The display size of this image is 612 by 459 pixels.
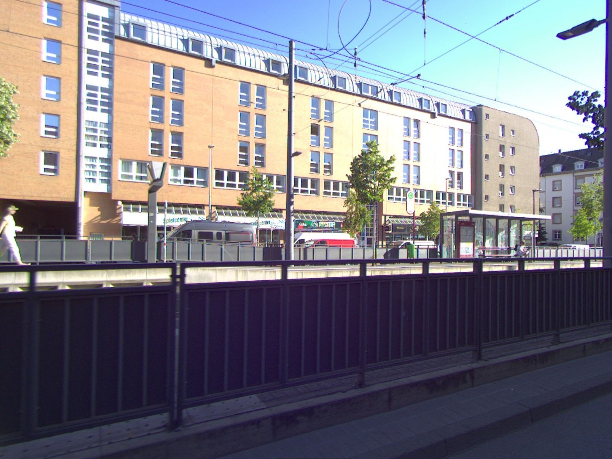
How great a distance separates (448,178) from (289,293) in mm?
48032

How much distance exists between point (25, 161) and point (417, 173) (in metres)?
39.3

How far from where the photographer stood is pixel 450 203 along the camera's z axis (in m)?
49.2

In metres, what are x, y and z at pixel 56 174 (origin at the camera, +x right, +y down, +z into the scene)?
(-19.11, -4.06, 29.09)

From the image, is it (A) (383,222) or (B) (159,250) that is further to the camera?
(A) (383,222)

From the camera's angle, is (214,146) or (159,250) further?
(214,146)

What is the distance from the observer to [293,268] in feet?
42.5

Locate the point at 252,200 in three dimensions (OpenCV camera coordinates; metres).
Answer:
(-4.24, -2.21, 29.83)

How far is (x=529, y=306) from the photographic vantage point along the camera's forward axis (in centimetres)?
415

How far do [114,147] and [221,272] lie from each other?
24.4 m

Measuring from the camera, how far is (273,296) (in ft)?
29.1

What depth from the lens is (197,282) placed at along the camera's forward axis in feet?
36.8

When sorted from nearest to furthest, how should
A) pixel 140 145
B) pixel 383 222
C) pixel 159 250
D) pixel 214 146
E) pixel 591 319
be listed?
1. pixel 591 319
2. pixel 159 250
3. pixel 140 145
4. pixel 214 146
5. pixel 383 222

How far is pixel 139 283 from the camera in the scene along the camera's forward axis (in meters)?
10.6

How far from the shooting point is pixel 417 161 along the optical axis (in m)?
46.6

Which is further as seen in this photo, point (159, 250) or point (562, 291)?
point (159, 250)

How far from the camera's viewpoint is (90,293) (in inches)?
361

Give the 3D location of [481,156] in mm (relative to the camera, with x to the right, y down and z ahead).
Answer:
(23959, -9573, 51165)

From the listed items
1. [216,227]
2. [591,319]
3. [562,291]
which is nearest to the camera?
[562,291]

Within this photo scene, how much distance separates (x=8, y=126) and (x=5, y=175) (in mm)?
21446

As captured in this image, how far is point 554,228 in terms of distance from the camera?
245ft

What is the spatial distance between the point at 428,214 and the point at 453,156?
50.4 feet

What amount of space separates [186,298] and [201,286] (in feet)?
7.56
